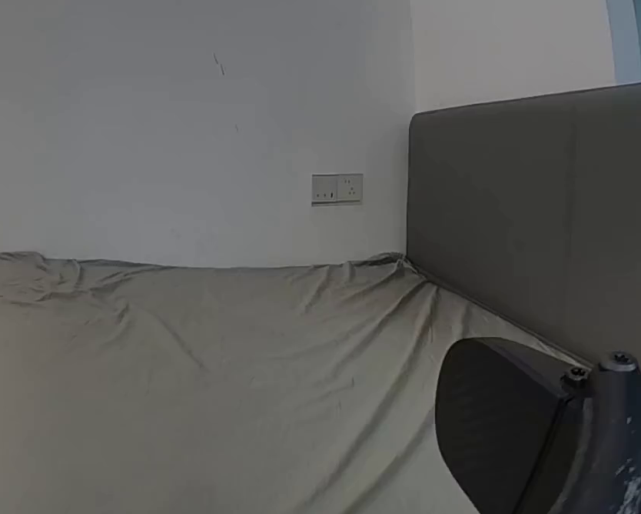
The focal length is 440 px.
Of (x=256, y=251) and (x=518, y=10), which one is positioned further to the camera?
(x=256, y=251)

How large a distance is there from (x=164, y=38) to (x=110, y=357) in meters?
0.976

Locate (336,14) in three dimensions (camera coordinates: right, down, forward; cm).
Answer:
(8.6, -78.6, 130.4)

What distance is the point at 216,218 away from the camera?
1366 millimetres

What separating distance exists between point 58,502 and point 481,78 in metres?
1.257

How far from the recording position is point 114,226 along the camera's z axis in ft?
4.213

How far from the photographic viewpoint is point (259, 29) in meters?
1.248

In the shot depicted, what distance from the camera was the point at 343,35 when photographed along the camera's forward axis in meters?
1.329

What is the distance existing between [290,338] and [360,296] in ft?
1.070

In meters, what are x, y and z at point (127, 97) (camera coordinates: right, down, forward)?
(-0.592, -0.483, 1.187)

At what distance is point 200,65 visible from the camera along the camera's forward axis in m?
1.226

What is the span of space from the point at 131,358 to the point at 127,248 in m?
0.644

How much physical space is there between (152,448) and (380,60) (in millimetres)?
1316

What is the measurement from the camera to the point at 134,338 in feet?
2.766

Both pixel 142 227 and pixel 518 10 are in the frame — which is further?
pixel 142 227

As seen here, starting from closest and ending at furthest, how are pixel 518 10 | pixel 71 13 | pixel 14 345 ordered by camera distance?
1. pixel 14 345
2. pixel 518 10
3. pixel 71 13

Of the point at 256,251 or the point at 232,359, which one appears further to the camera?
the point at 256,251

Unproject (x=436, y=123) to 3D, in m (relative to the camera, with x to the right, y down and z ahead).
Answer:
(0.359, -0.372, 1.252)

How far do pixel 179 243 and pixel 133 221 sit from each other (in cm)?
16.4

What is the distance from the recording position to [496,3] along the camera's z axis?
0.967 m

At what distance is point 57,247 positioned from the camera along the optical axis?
1.249 m

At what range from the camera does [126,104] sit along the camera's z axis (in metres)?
1.192

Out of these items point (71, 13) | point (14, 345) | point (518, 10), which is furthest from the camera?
point (71, 13)
